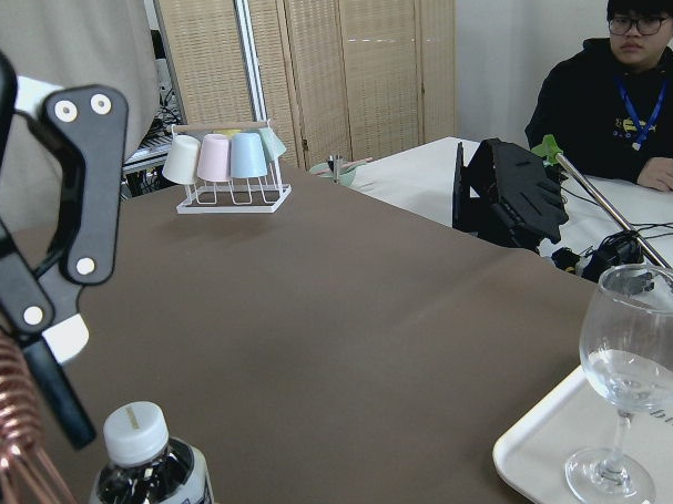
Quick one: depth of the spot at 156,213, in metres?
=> 1.139 metres.
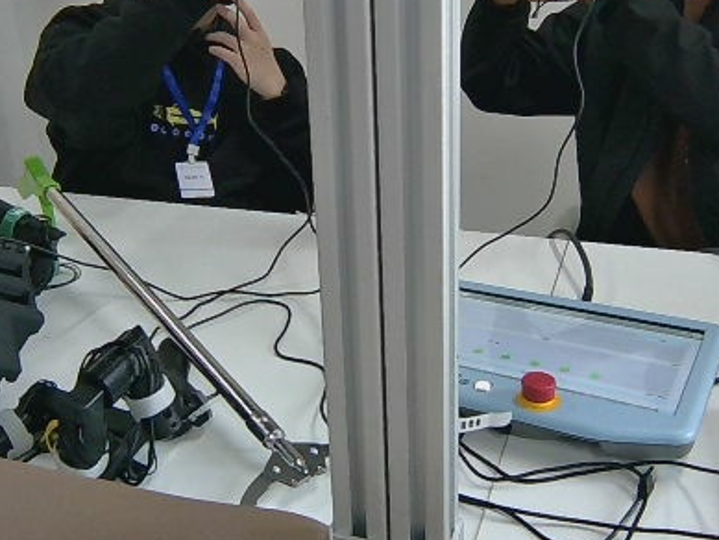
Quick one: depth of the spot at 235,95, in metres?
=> 1.457 metres.
